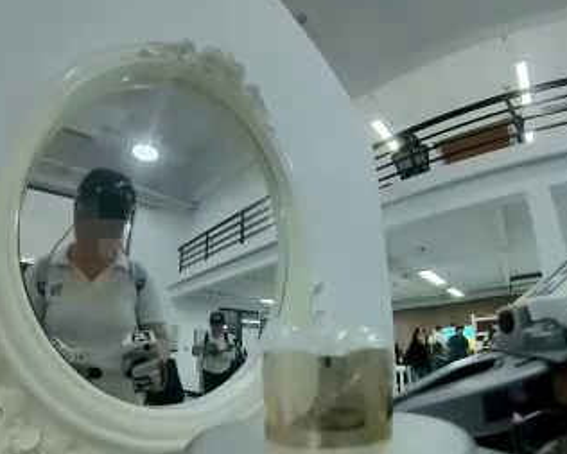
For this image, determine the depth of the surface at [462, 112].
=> About 3.1m.
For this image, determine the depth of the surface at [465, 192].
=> About 2.6m.
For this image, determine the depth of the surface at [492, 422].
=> About 0.1m.
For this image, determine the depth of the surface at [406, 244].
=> About 3.8m.
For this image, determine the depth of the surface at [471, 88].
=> About 4.2m.
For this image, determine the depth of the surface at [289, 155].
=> About 0.7m.
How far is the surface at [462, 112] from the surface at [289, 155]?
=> About 3.6m.
